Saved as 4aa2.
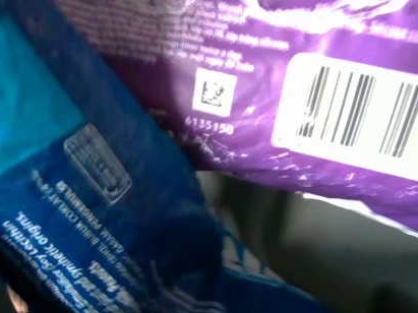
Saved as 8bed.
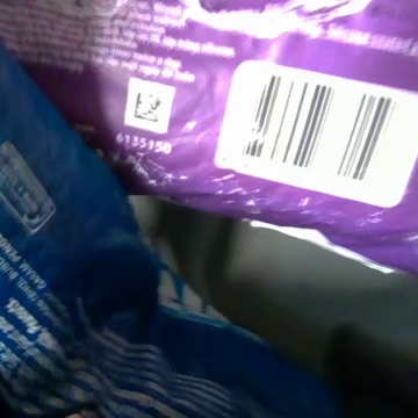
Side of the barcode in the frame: right.
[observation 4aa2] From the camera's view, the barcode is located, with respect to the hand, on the right.
